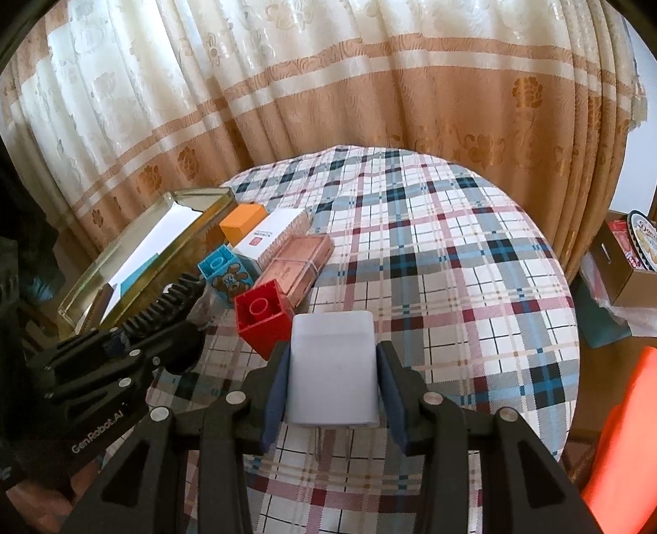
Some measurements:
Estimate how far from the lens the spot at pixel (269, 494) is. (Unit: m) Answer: The spot at pixel (269, 494) sits about 0.10 meters away.
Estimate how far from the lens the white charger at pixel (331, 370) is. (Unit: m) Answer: The white charger at pixel (331, 370) sits about 0.10 meters away.
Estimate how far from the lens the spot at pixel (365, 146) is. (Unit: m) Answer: The spot at pixel (365, 146) sits about 0.42 meters away.
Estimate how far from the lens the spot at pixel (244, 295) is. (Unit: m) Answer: The spot at pixel (244, 295) sits about 0.16 meters away.
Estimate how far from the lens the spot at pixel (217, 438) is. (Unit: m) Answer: The spot at pixel (217, 438) sits about 0.06 meters away.
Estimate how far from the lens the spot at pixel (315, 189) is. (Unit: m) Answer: The spot at pixel (315, 189) sits about 0.33 meters away.
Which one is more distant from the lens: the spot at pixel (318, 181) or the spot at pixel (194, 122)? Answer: It would be the spot at pixel (194, 122).
